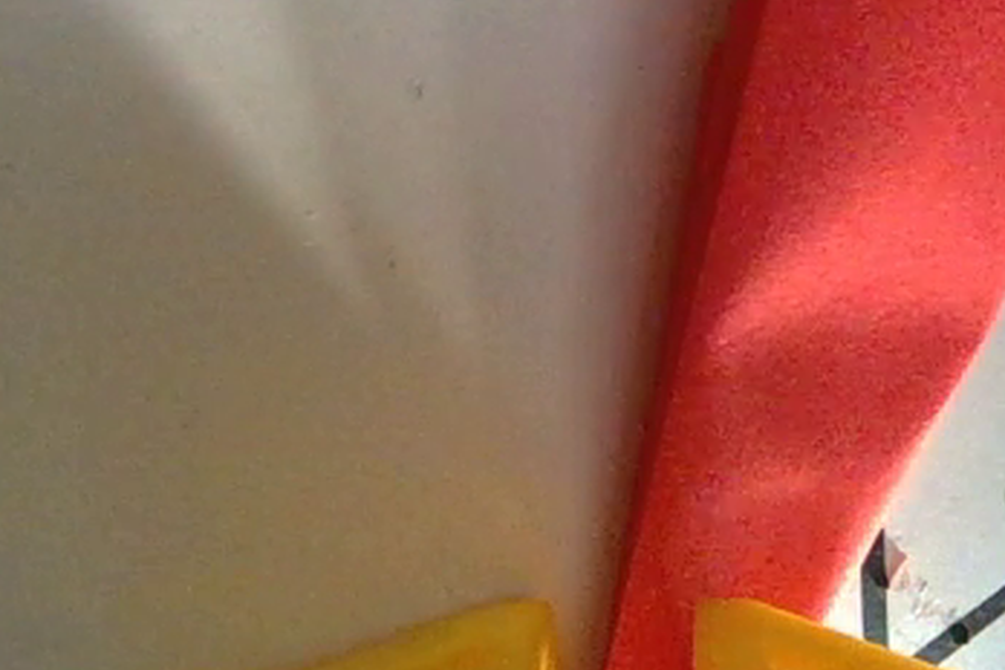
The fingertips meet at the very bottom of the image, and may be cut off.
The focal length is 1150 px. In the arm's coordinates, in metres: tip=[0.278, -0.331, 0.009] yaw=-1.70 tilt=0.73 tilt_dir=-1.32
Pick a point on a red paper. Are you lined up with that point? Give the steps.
Red paper: pixel (980, 114)
Spot straight below the gripper: (606, 645)
Gap right in the picture ≈ 0.040 m
Gap up in the picture ≈ 0.041 m
Picture right, in the arm's axes = (cos(yaw), sin(yaw)) = (cos(-1.70), sin(-1.70)) = (-0.129, -0.992)
Picture up, in the arm's axes = (-sin(yaw), cos(yaw)) = (0.992, -0.129)
Move = gap right × picture right + gap up × picture up = 0.040 × (-0.129, -0.992) + 0.041 × (0.992, -0.129) = (0.036, -0.045) m
Goal = tip + move = (0.278, -0.331) + (0.036, -0.045) = (0.314, -0.376) m
Length of the move = √(0.036² + (-0.045)²) = 0.058 m
Lined up (within 0.02 m)? 0.058 ≥ 0.02, so no
